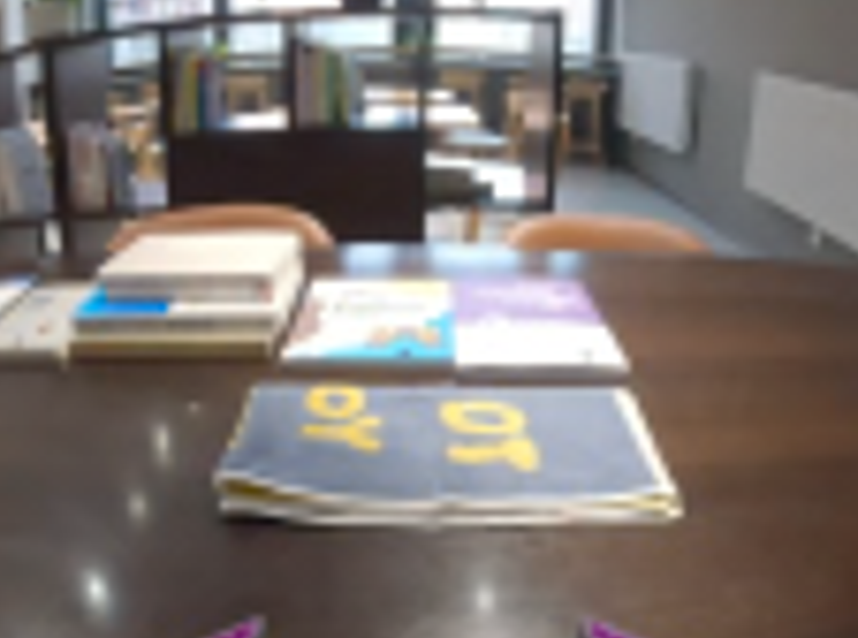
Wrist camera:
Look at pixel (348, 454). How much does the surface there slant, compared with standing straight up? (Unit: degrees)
87°
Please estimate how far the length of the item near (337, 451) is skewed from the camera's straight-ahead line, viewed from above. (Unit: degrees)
87°
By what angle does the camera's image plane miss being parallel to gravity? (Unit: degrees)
24°
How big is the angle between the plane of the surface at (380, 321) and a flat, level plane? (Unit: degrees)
1°
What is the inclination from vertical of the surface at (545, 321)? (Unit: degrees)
89°
